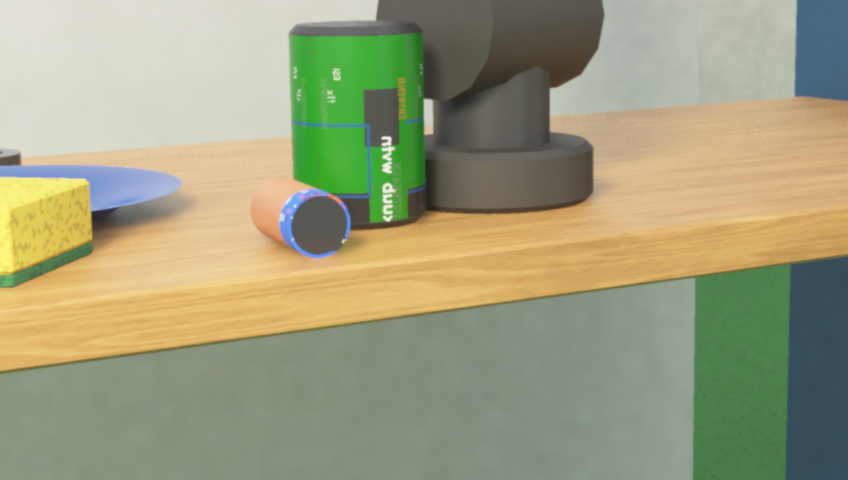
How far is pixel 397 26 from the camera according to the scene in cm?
87.6

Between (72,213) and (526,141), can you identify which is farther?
(526,141)

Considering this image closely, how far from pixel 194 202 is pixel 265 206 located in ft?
0.55

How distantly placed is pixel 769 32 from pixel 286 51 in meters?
2.79

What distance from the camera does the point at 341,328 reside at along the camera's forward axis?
1583mm

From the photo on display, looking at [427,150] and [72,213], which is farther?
[427,150]

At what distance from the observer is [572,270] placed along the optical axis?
0.85 meters

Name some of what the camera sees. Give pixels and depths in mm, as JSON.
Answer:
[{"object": "can", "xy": [360, 117], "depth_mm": 872}]

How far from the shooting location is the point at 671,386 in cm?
178.7

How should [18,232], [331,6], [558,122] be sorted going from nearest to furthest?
[18,232] → [558,122] → [331,6]

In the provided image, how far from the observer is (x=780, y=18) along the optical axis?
4.08 meters

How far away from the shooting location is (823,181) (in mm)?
1031

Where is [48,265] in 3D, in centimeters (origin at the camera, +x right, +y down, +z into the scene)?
(-18.1, 1.2, 78.6)

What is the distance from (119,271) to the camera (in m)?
0.79

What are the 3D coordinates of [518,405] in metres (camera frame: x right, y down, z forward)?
(0.098, 0.172, 1.695)

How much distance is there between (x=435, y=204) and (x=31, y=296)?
277 millimetres

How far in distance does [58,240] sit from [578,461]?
1035mm

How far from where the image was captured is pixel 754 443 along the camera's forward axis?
252.4 centimetres
